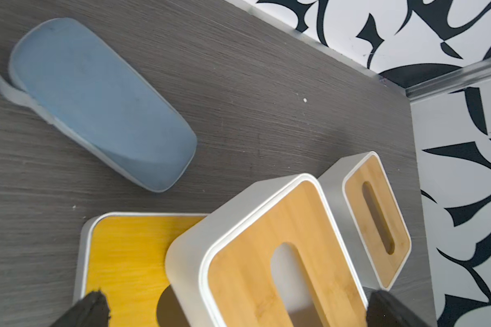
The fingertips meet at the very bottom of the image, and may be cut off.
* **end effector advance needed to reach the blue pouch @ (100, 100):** 179 millimetres.
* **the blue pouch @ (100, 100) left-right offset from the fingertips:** Left: 120 millimetres.
